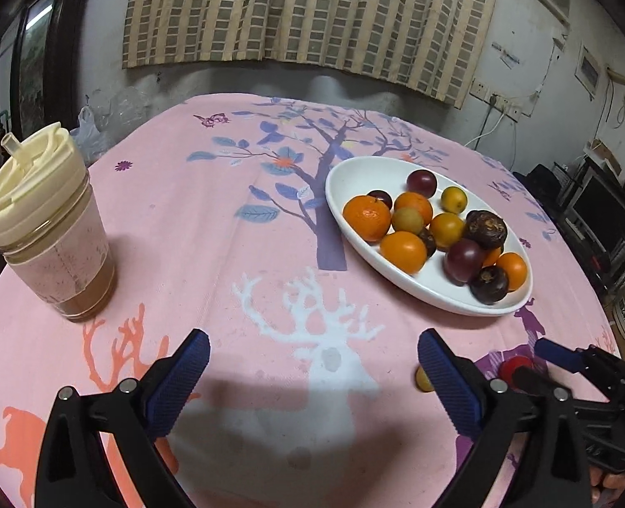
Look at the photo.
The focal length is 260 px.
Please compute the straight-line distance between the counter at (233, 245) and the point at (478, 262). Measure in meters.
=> 0.22 meters
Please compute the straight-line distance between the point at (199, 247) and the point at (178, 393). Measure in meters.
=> 0.14 meters
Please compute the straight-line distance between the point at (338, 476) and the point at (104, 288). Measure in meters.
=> 0.20 meters
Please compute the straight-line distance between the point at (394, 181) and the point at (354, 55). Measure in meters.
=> 0.73 meters
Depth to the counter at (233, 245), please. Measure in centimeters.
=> 21 centimeters
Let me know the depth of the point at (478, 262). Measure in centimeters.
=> 20 centimeters
